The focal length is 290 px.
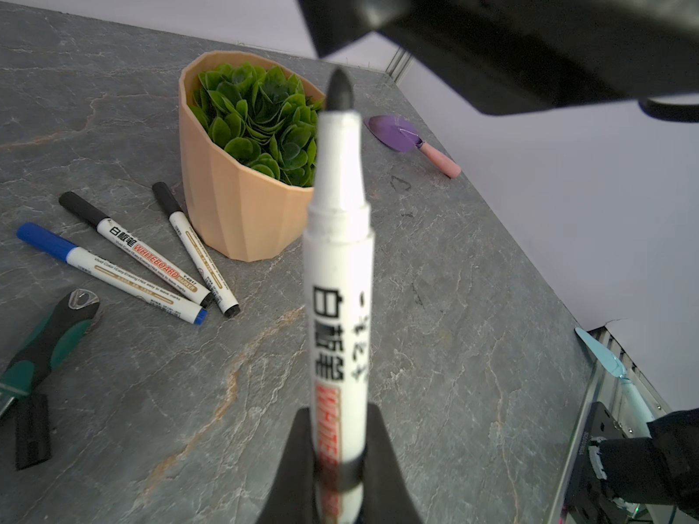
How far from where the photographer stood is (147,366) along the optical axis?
20.5cm

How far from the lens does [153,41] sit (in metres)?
0.362

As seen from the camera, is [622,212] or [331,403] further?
[622,212]

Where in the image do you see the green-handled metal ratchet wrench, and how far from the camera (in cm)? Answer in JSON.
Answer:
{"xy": [42, 345], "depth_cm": 16.8}

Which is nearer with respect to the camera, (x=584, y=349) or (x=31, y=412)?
(x=31, y=412)

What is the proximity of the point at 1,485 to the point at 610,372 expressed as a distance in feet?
2.325

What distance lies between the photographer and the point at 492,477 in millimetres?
317

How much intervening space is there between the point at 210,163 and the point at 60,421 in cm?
17.4

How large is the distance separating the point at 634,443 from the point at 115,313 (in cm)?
56.7

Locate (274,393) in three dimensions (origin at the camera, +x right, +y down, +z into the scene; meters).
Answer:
(-0.063, 0.102, 0.242)

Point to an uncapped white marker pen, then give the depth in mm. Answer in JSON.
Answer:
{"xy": [339, 273], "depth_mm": 55}

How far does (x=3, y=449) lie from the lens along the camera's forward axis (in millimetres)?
154

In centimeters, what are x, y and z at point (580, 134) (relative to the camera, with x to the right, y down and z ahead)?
(40.8, -21.2, 54.8)

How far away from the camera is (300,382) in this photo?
258 millimetres

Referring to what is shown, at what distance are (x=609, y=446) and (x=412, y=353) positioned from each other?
29.0 centimetres

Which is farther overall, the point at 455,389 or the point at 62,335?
the point at 455,389

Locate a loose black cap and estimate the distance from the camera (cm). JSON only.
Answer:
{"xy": [32, 431], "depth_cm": 15.6}

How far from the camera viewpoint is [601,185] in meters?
0.553

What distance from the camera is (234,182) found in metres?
0.184

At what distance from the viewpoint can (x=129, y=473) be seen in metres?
0.176
